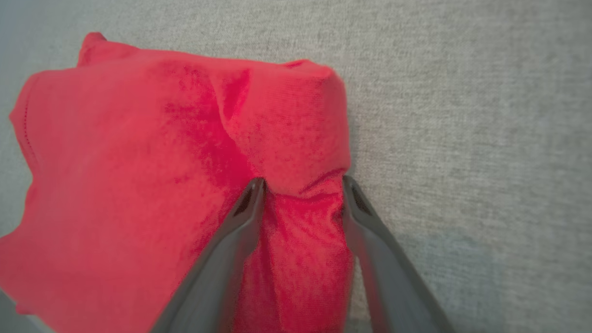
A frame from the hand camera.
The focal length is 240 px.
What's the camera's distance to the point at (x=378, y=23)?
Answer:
Roughly 10.7 centimeters
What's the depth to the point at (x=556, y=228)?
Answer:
Roughly 7.2 centimeters
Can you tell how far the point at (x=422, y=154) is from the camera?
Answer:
Roughly 8.9 centimeters
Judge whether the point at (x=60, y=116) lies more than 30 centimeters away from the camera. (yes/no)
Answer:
No
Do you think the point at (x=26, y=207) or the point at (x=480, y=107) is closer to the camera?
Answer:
The point at (x=480, y=107)
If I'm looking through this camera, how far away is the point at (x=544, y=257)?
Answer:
Roughly 7.2 centimeters
